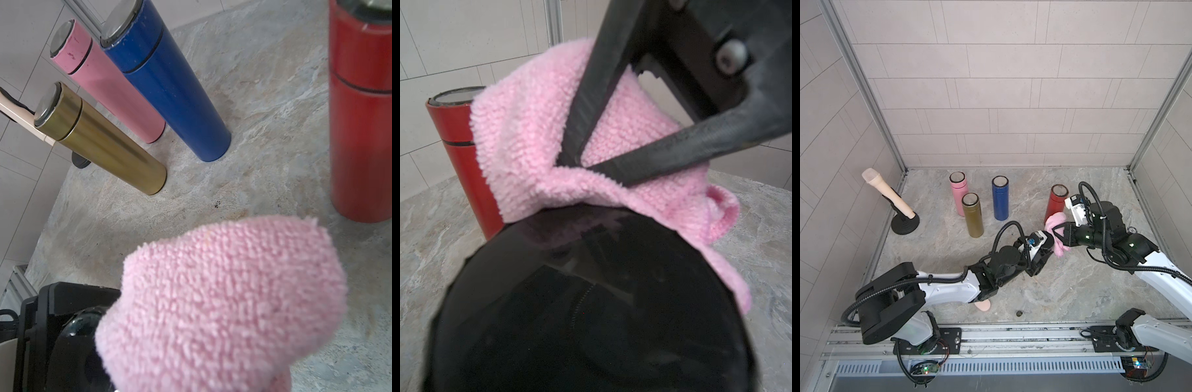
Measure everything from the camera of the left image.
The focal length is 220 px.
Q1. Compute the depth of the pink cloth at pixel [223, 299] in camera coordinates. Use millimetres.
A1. The depth is 48 millimetres.

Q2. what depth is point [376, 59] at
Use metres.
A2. Estimated at 0.101 metres.

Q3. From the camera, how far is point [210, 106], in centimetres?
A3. Maybe 32.8 centimetres.

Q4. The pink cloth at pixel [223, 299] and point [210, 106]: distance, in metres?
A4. roughly 0.314 metres

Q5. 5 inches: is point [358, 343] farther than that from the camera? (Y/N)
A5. Y.

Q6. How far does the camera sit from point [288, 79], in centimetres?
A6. Approximately 37.9 centimetres.

